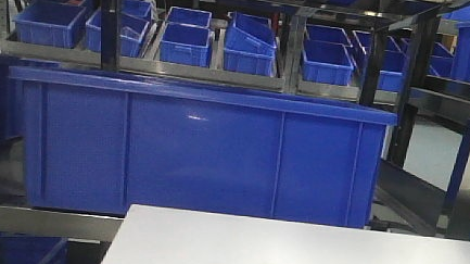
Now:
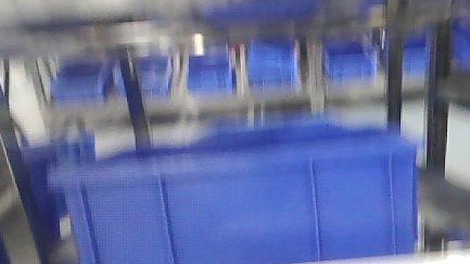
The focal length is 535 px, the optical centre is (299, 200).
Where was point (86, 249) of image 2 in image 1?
[32, 157]
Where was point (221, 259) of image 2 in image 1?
[173, 195]
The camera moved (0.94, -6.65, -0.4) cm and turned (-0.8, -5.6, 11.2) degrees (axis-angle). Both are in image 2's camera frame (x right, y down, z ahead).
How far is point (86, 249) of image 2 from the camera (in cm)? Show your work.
Match in image 1: (32, 157)
Lens distortion: small
With the camera's turn undone = (32, 157) rotated by (0.8, 5.6, -11.2) degrees = (90, 197)
Shift in y = 197 - 249 = -52 px
Pixels from centre = 197 - 200 = -3 px
Depth = (focal length * move down - pixels from centre * move ahead) / shift = (535 * (-6.65) - (-3) * (-0.4)) / (-52) = (-3557.75 - 1.2) / (-52) = -3558.95 / (-52) = 68.4 cm
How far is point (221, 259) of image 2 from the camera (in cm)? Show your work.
Match in image 1: (173, 195)
Lens distortion: small
With the camera's turn undone = (173, 195) rotated by (0.8, 5.6, -11.2) degrees = (227, 207)
Shift in y = 207 - 259 = -52 px
Pixels from centre = 207 - 200 = 7 px
Depth = (focal length * move down - pixels from centre * move ahead) / shift = (535 * (-6.65) - 7 * (-0.4)) / (-52) = (-3557.75 - (-2.8)) / (-52) = -3554.95 / (-52) = 68.4 cm
